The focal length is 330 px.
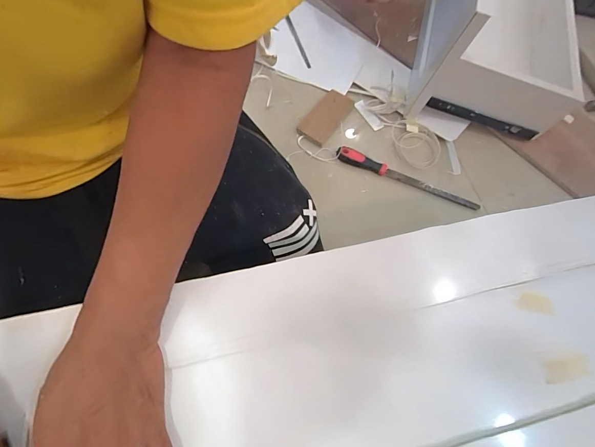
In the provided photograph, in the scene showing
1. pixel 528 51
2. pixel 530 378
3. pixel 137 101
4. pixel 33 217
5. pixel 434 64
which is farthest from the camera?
pixel 528 51

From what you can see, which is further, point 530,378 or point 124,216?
point 530,378

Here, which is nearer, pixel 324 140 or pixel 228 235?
pixel 228 235

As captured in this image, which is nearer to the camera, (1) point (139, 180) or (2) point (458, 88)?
(1) point (139, 180)

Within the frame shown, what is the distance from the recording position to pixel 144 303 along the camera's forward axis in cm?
25.4

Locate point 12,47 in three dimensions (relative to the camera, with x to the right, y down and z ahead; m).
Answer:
(-0.161, -0.099, 0.187)

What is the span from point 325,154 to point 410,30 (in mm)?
450

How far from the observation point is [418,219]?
0.632m

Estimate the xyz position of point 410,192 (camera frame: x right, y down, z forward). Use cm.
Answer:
(23.0, -6.2, 67.8)

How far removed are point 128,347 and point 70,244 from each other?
19.7cm

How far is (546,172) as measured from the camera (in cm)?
69.6

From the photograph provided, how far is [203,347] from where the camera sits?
307 mm

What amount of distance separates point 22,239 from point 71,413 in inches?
9.25

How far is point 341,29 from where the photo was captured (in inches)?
33.68

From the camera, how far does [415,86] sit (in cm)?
70.5

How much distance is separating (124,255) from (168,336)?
9.2 centimetres

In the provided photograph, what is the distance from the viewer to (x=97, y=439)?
0.228 metres

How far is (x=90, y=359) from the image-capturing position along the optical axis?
244mm

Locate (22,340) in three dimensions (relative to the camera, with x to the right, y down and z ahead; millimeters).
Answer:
(-238, 101, 288)

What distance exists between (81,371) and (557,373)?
1.304ft

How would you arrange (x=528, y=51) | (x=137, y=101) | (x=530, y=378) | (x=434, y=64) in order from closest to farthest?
1. (x=137, y=101)
2. (x=530, y=378)
3. (x=434, y=64)
4. (x=528, y=51)

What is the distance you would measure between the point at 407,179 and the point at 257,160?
38.2 centimetres

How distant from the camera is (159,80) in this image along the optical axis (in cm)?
22.3
